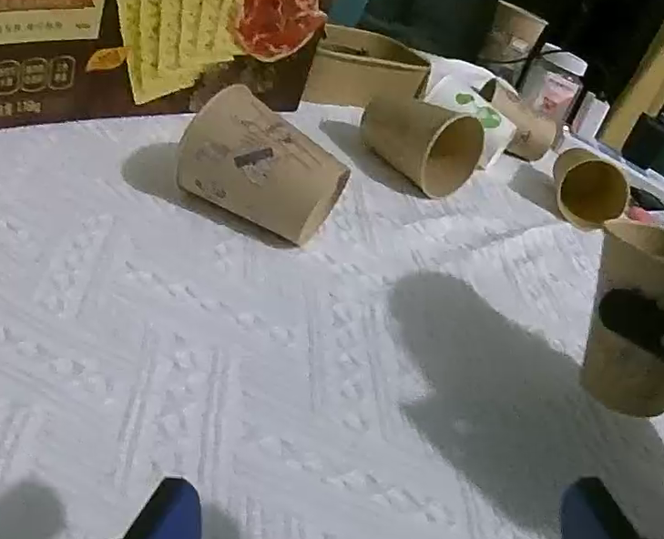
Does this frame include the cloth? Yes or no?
Yes.

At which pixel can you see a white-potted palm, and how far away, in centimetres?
I can't answer that: there isn't a white-potted palm in the photo.

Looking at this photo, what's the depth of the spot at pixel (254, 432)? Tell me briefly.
Roughly 21.8cm.

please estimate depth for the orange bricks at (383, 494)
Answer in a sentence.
No orange bricks in view, so I can't say.

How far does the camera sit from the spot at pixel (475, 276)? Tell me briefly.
Approximately 36.6cm.

